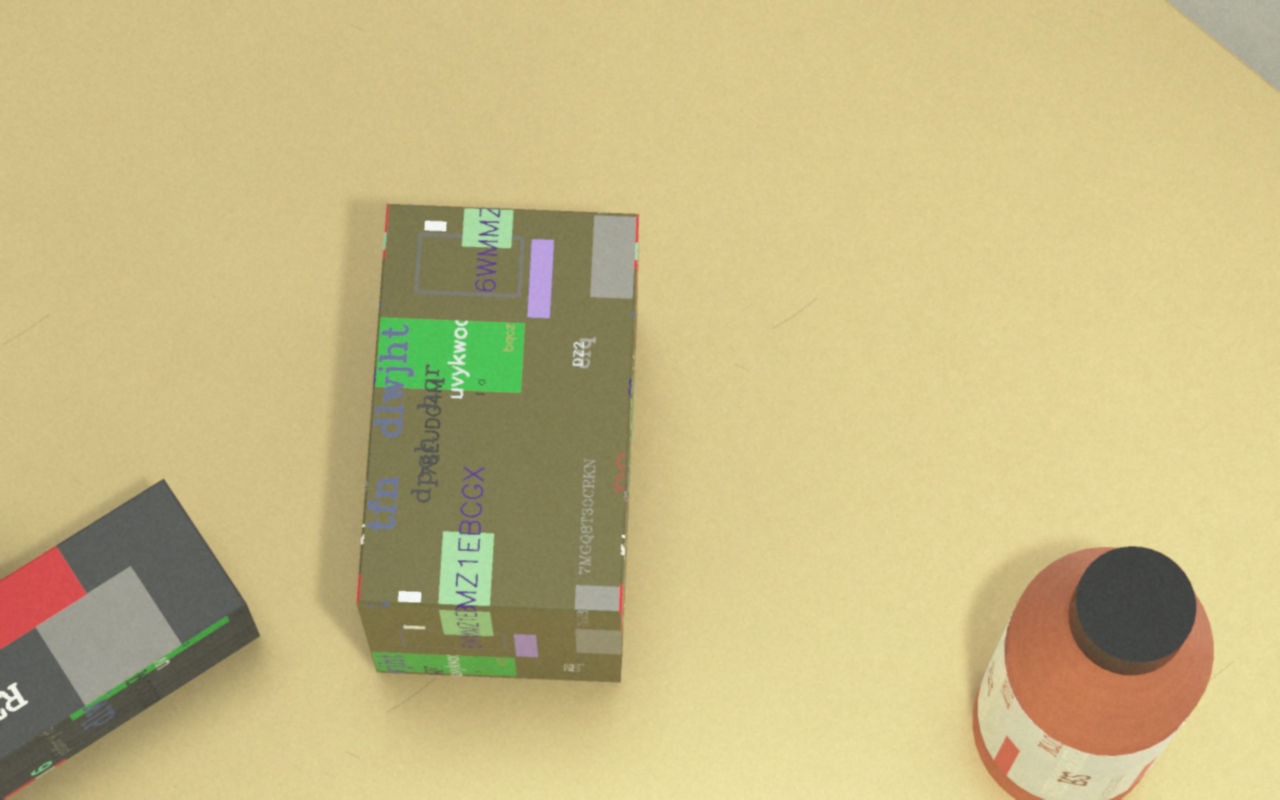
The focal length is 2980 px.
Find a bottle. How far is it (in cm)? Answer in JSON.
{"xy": [1092, 675], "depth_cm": 75.4}
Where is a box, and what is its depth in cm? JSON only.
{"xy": [500, 443], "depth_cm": 80.9}
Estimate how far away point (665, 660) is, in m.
0.86
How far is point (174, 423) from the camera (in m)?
0.89
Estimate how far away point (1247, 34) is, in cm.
104.7
